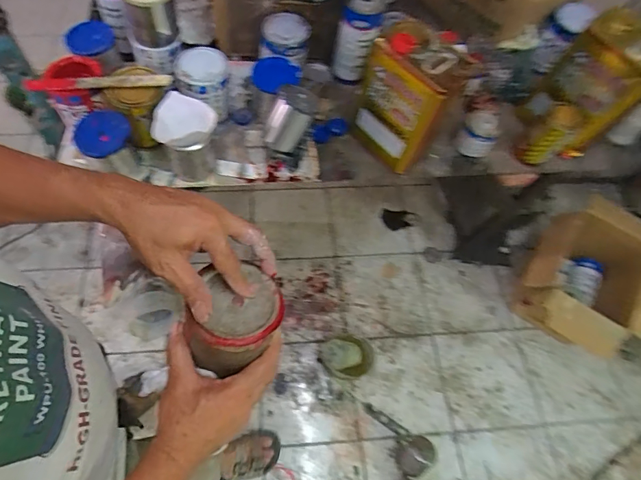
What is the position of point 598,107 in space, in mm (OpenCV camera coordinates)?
(533, -260, 829)

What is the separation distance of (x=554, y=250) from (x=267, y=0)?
1.205 m

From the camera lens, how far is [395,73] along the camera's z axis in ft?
2.324

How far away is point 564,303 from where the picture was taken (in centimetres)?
129.2

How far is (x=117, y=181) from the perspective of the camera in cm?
35.7

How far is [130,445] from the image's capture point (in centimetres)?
55.4

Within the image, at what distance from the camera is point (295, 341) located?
1378mm

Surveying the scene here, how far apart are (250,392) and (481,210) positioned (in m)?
1.339

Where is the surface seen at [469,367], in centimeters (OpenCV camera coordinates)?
(48.4, 41.5, 143.5)

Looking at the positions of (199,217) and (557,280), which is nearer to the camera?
(199,217)

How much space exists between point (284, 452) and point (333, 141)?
92.3cm

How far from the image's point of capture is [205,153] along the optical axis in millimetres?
800

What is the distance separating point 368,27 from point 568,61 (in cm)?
41.1

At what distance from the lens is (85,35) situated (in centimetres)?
76.7

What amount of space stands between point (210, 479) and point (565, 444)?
116.4 cm

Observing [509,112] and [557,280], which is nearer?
[509,112]

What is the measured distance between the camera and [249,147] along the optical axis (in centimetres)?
84.7

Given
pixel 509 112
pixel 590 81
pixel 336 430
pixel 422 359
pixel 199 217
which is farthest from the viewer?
pixel 422 359

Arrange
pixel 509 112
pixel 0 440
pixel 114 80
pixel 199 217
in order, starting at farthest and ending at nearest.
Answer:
pixel 509 112 → pixel 114 80 → pixel 199 217 → pixel 0 440

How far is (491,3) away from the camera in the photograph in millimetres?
950

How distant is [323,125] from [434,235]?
0.839 meters

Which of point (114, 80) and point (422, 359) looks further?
point (422, 359)

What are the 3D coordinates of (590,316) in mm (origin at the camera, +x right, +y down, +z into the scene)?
(768, 214, 1274)
